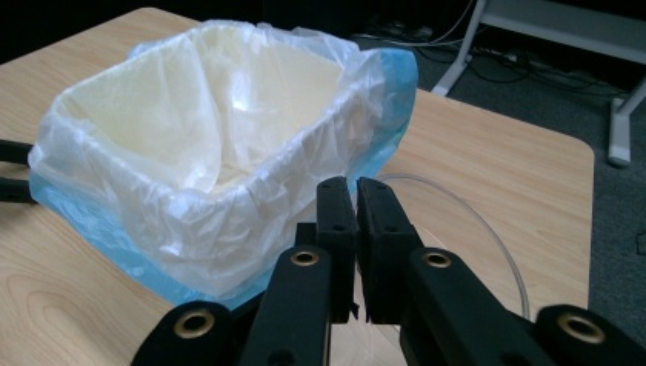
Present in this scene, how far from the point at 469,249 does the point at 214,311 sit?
0.298 metres

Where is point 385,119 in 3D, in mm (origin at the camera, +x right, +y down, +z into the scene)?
(44, -45, 237)

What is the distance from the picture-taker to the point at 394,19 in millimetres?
2031

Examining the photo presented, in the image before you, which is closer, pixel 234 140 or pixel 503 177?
pixel 234 140

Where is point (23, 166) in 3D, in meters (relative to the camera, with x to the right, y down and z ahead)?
(-0.332, -0.018, 0.368)

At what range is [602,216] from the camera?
3.729ft

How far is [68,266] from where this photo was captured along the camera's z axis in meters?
0.291

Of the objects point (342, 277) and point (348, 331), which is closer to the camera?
point (342, 277)

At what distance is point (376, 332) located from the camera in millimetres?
259

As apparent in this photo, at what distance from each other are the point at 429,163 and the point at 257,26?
0.232 m

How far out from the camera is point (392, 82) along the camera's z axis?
0.719 ft

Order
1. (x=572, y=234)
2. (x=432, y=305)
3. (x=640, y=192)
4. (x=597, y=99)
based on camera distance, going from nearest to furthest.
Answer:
(x=432, y=305) < (x=572, y=234) < (x=640, y=192) < (x=597, y=99)

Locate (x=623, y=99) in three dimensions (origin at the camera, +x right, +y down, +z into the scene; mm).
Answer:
(1457, -407, 1612)

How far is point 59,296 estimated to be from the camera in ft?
0.898

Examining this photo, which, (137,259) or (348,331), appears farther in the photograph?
(348,331)

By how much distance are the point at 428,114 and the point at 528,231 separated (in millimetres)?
192

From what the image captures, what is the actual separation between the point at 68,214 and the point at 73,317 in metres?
0.107

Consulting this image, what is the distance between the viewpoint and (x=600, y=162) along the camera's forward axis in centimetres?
131.3

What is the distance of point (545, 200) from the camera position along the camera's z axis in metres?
0.349

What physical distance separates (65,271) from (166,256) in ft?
0.627

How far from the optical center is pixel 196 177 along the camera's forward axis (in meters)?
0.305

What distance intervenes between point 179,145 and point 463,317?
0.283 metres

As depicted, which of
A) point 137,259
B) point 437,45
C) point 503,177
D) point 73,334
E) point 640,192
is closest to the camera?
point 137,259
